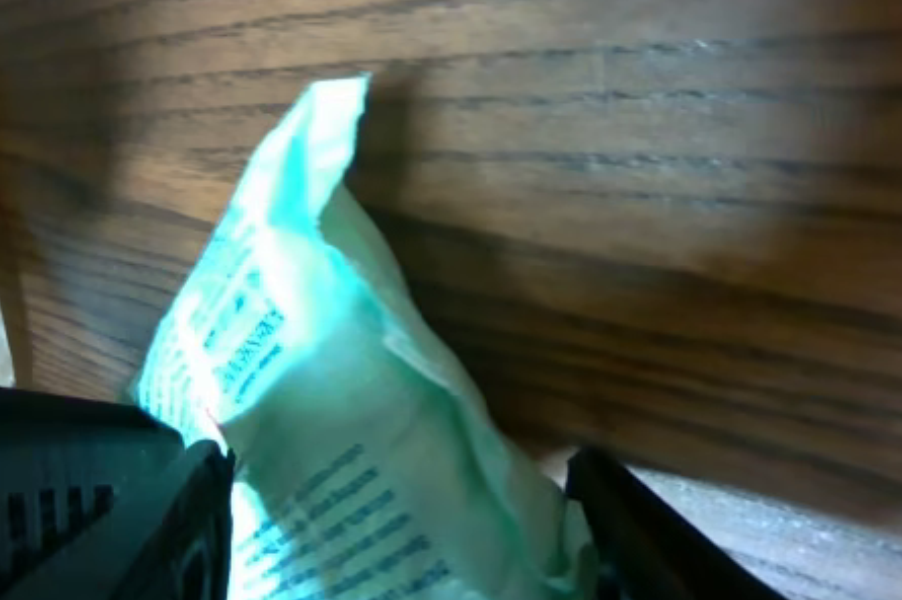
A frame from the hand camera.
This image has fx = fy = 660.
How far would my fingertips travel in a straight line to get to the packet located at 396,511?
1.0 centimetres

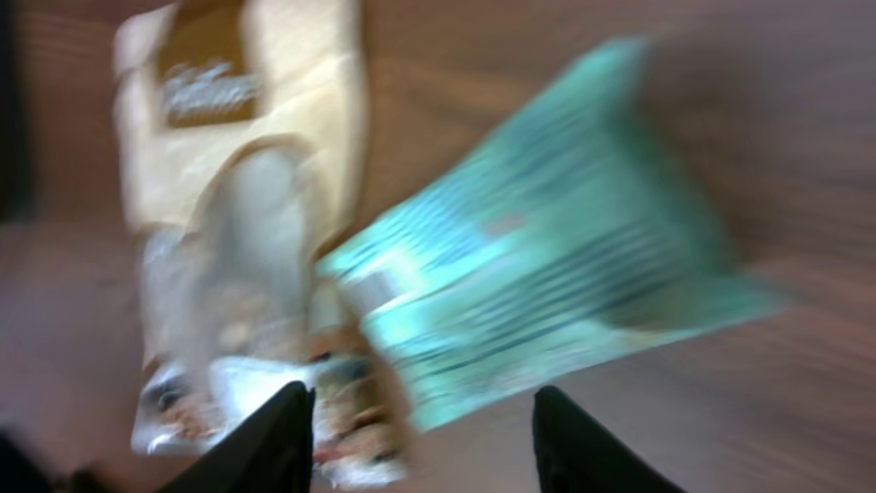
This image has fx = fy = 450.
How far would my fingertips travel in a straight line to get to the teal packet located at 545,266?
7.0 centimetres

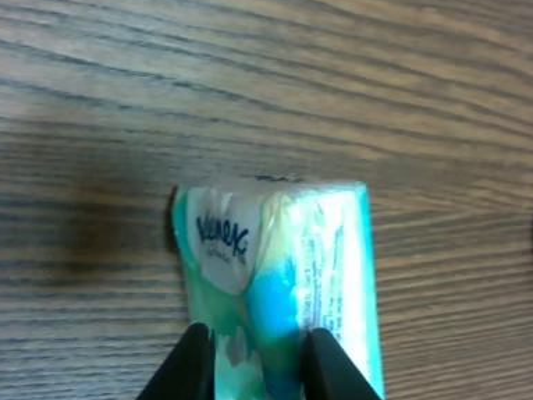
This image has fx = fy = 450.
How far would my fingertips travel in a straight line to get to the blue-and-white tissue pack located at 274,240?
2.5 centimetres

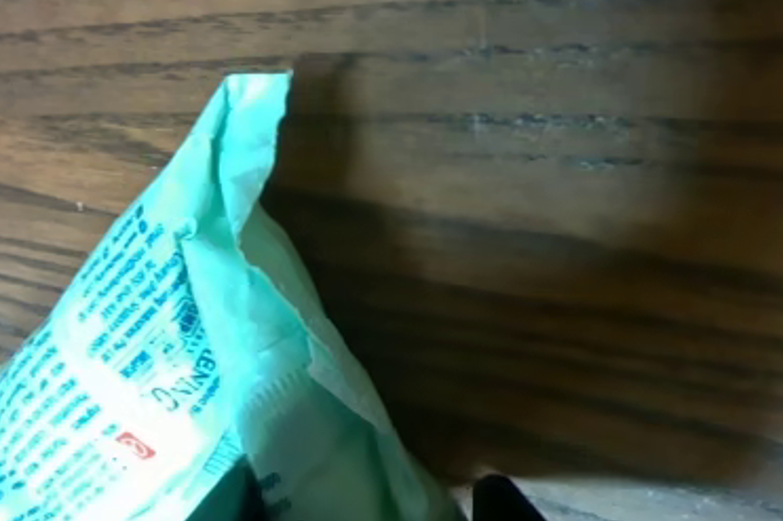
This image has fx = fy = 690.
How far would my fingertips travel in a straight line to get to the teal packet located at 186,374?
3.3 centimetres

